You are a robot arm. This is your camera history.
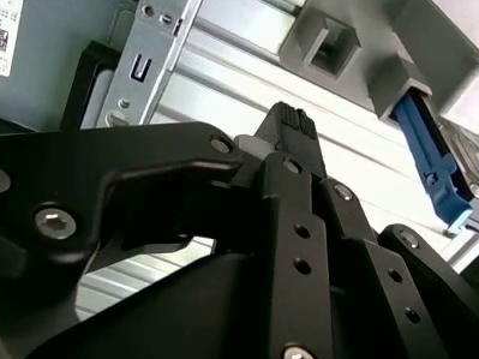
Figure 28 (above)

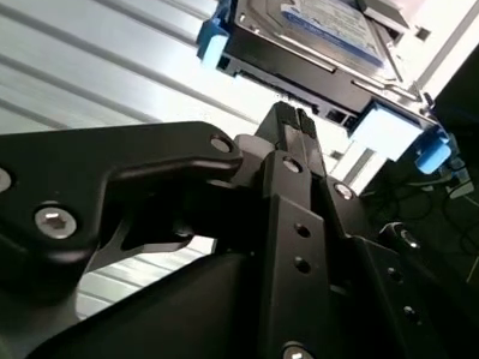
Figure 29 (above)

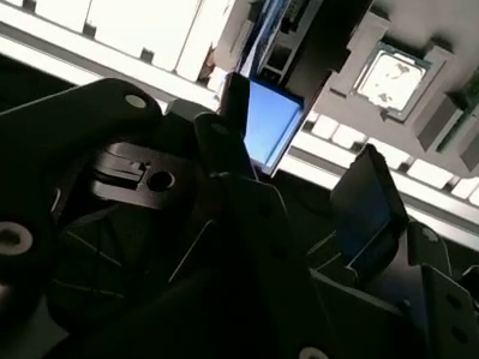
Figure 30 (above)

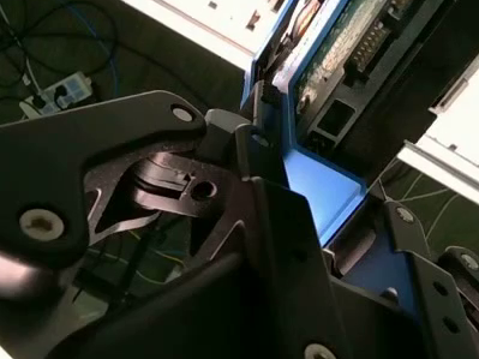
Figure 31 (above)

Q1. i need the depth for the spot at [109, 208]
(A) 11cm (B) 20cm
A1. A

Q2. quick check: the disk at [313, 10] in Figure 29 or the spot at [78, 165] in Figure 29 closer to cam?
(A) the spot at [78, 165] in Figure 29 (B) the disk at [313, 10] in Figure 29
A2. A

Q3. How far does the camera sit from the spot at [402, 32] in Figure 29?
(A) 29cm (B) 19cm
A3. A

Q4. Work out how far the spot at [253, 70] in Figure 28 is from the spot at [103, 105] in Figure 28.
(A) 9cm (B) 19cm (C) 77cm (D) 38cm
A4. B

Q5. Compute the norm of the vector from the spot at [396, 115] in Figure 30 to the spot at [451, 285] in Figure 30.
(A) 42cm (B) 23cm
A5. B

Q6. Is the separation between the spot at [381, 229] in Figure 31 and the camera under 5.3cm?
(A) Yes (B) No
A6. B

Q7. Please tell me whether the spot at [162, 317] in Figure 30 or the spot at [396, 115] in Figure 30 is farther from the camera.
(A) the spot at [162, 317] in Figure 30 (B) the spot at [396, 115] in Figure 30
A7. B

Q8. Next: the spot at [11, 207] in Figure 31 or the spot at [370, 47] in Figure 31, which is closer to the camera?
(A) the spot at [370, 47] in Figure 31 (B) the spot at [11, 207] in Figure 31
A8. B

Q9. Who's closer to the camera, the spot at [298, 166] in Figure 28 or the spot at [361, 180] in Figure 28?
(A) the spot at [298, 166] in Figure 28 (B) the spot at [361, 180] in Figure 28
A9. A

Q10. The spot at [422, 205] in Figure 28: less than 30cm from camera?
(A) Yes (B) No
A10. B

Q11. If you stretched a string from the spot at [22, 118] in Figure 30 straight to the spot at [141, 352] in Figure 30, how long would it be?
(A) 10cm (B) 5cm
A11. B

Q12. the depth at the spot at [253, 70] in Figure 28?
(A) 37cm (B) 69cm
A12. A

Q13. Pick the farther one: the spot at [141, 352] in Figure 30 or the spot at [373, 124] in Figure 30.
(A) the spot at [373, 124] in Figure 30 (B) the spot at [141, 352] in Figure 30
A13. A

